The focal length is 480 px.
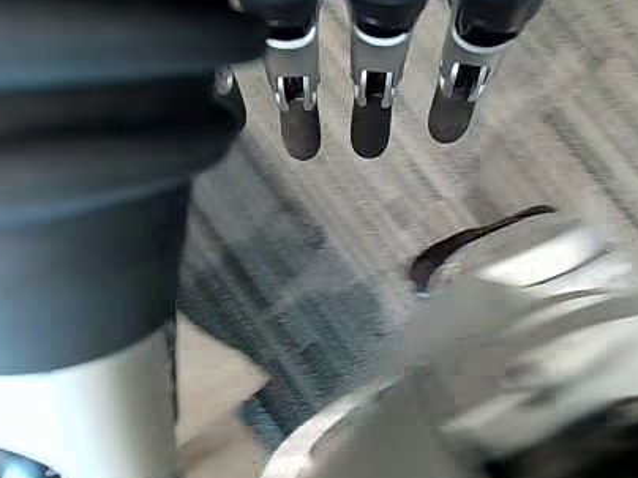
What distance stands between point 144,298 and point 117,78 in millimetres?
26

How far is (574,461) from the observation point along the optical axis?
0.423 feet

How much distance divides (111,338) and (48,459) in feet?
0.064

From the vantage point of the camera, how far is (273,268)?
634 millimetres

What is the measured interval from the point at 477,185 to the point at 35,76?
57.2cm

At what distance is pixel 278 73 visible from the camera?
0.503 ft

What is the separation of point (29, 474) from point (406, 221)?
55.4 cm

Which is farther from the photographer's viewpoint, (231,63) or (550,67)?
(550,67)

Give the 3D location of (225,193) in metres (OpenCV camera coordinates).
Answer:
(-0.126, -0.061, 0.653)

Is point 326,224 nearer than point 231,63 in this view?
No

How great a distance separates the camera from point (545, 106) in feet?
1.837

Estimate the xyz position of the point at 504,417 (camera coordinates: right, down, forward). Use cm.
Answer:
(5.8, 5.6, 14.5)

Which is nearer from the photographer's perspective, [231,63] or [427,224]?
[231,63]

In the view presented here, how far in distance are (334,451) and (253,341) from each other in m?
0.477

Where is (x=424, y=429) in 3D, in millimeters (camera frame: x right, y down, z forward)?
(35, 63, 153)

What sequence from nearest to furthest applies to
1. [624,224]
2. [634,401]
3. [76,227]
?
[76,227] → [634,401] → [624,224]

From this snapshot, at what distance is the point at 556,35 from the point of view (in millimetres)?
559

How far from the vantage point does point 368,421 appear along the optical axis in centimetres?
17.2

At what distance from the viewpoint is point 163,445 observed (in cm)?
7.1

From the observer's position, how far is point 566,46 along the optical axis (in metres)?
0.556

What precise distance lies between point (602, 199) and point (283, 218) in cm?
38.5

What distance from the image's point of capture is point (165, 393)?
0.228 ft

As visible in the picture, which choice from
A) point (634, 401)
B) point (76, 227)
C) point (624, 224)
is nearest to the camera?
point (76, 227)
